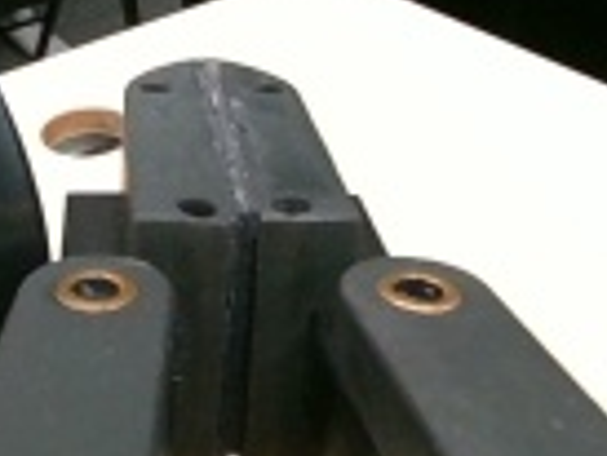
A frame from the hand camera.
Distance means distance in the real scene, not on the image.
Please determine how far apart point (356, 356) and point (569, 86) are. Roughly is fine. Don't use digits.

Five hundred fourteen millimetres

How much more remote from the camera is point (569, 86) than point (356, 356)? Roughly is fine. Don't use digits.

Four hundred eighty-six millimetres

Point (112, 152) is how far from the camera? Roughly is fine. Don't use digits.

Four hundred eighty-six millimetres

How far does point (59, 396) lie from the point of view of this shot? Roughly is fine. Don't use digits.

Sixty-three millimetres

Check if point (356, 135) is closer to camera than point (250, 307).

Nope

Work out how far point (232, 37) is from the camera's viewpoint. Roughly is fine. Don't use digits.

Five hundred eighty-nine millimetres

